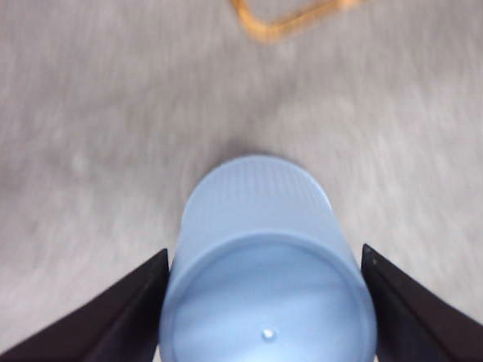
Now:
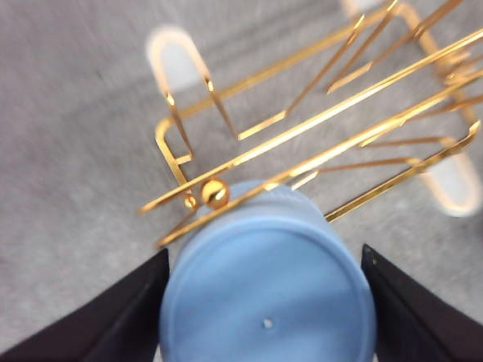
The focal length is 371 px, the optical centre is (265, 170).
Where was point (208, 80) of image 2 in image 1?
out of view
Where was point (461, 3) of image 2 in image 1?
out of view
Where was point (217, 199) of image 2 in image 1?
moved
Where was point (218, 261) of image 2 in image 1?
moved
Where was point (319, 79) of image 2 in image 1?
out of view
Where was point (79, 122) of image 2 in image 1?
out of view
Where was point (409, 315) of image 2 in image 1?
on the gripper
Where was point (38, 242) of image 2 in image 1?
out of view
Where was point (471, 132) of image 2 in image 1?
out of view
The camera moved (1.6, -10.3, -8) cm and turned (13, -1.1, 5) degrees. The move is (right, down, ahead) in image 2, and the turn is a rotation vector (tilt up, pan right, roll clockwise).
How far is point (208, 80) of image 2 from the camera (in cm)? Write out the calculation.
Match in image 1: out of view, so can't triangulate
Estimated depth ~ 29.3 cm
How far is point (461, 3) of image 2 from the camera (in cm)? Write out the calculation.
Match in image 1: out of view, so can't triangulate
Estimated depth ~ 31.5 cm
